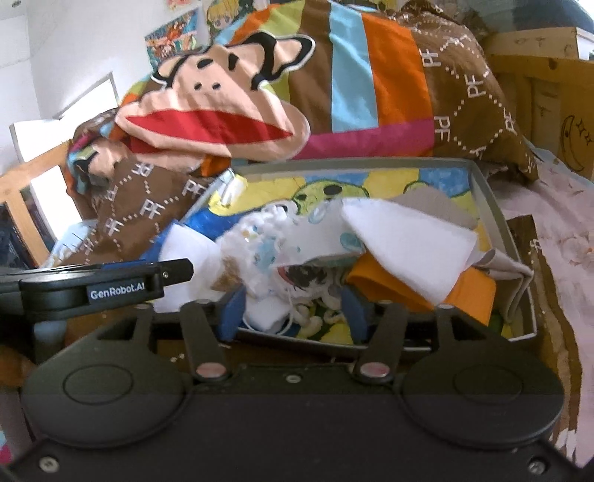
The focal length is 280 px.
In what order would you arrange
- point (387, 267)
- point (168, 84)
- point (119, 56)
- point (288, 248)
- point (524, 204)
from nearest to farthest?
1. point (387, 267)
2. point (288, 248)
3. point (524, 204)
4. point (168, 84)
5. point (119, 56)

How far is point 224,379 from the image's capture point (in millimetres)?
54

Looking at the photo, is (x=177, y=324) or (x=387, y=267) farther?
(x=387, y=267)

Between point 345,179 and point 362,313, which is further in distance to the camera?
point 345,179

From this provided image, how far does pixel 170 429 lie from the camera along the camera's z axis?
1.46 inches

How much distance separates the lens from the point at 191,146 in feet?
1.343

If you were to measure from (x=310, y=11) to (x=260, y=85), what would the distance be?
271 millimetres

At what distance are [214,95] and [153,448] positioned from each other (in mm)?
452

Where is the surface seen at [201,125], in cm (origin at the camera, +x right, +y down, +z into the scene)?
(-15.2, -16.7, 41.0)

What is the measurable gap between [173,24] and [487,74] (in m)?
1.459

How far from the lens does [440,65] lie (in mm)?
290

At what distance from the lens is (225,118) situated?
0.401 meters

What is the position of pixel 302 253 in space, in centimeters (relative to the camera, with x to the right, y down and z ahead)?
(0.4, 1.7, 19.8)

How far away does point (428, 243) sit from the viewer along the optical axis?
0.151 meters

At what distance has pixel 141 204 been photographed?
0.394m

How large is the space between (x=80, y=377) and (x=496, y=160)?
0.405 m

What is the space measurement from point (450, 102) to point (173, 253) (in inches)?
14.67

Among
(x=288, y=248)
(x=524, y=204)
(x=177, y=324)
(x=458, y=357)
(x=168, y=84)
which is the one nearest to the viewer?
(x=458, y=357)

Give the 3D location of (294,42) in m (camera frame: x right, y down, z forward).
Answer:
(-0.003, -0.319, 0.398)

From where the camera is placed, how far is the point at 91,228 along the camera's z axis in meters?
0.454

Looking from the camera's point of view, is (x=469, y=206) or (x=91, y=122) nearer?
(x=469, y=206)

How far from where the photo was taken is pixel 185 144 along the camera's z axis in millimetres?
407

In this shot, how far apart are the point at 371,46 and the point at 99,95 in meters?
1.931
